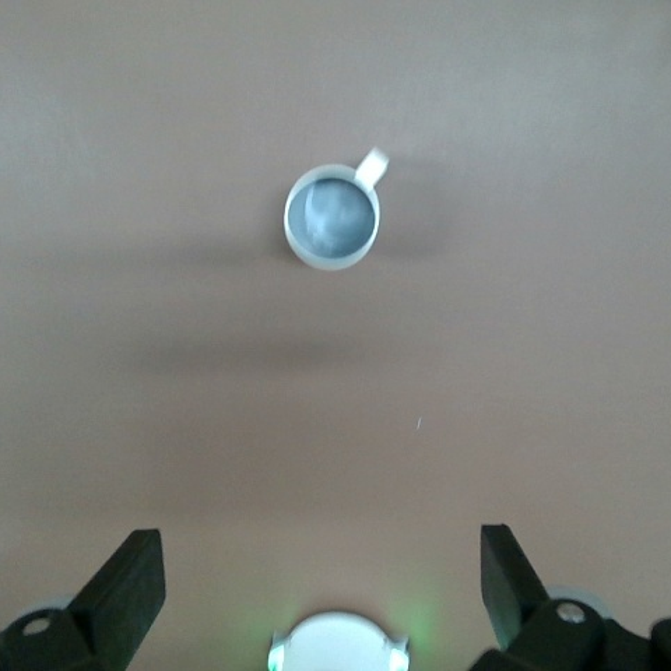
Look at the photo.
How far in front of the end effector tip, along its axis, is the cup located at x=332, y=215 (inches)?
Approximately 16.0in.
Tell me the up/down offset of the cup located at x=332, y=215 relative to the end effector's line of sight in the wrist image. Give it in inches.
5.4in up in the wrist view.
